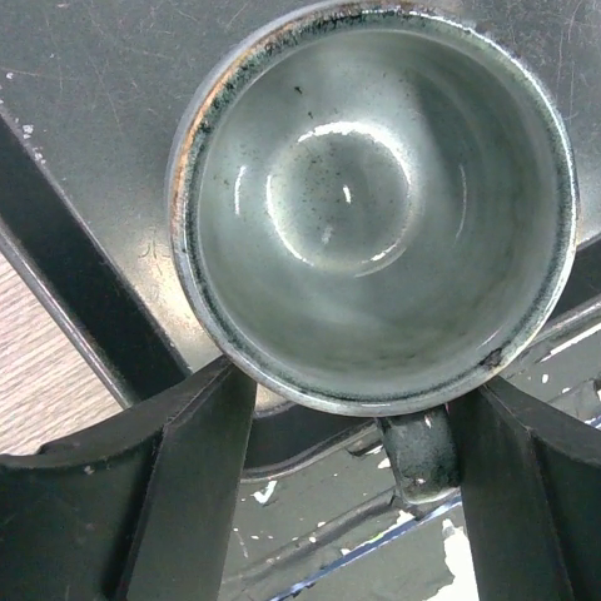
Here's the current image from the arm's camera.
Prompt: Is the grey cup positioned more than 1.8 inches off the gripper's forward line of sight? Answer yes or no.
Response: no

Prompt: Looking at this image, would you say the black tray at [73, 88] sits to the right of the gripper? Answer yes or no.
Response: no

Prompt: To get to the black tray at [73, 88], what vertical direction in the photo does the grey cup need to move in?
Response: up

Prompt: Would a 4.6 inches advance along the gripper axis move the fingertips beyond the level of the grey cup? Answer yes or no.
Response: yes

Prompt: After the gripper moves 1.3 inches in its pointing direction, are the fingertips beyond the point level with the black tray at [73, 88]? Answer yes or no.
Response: no

